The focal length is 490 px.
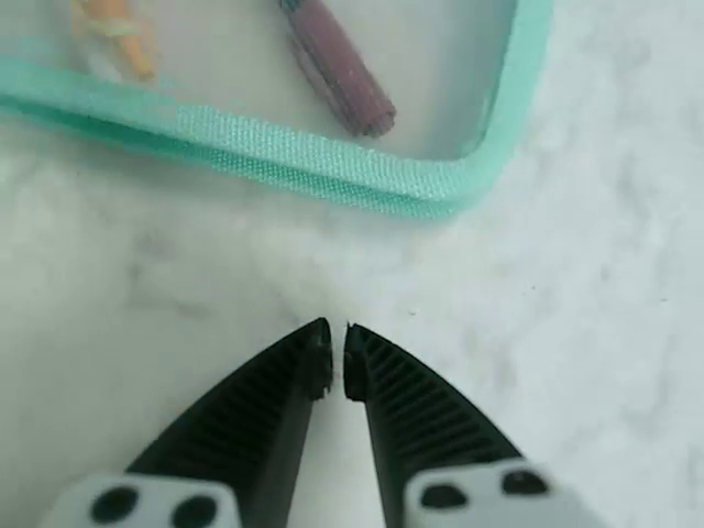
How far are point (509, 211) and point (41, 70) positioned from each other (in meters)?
0.15

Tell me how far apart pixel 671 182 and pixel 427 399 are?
0.11m

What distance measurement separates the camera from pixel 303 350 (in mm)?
119

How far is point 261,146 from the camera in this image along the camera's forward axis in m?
0.15

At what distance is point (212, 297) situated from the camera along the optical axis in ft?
0.49

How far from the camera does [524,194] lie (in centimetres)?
15.5

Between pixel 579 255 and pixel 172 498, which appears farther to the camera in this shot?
pixel 579 255

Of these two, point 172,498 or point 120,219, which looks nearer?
point 172,498

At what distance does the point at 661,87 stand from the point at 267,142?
0.405 feet

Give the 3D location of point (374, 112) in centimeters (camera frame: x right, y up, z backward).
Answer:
(0.4, 4.6, -15.1)

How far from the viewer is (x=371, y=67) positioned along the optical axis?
0.16 m

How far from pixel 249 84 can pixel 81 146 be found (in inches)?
2.18

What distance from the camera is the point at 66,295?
148 millimetres

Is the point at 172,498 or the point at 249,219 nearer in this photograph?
the point at 172,498

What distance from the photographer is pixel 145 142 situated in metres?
0.15

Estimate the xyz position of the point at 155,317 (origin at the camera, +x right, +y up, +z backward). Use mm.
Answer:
(-61, -16, -147)

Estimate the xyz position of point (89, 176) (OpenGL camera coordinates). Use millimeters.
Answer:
(-84, 27, -153)

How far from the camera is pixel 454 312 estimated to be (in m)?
0.15

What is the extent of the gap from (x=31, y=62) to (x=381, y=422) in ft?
0.51

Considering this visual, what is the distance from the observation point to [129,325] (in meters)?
0.15

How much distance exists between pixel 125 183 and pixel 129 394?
0.06 metres
